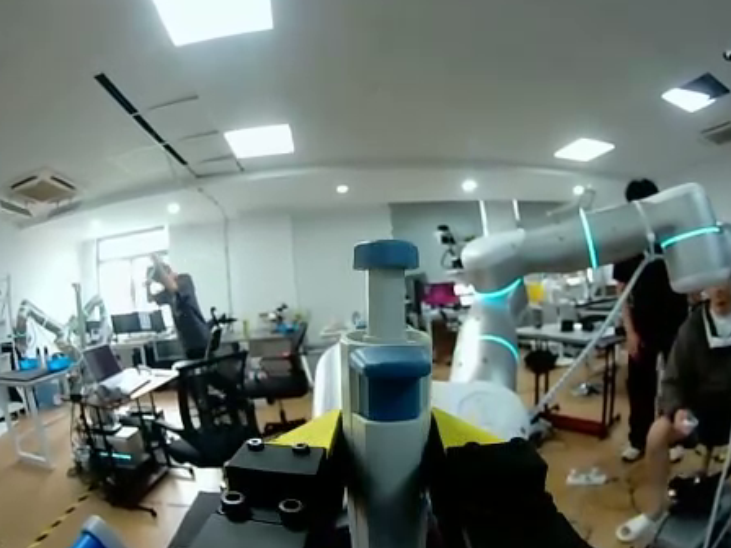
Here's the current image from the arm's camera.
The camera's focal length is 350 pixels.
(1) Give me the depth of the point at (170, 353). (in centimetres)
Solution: Roughly 456.3 centimetres
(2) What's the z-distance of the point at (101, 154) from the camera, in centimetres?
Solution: Roughly 236.5 centimetres
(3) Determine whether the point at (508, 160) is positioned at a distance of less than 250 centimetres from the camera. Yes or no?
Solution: No
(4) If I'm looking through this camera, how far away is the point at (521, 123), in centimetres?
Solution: Roughly 297.0 centimetres
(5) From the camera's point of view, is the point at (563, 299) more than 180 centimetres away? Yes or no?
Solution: Yes
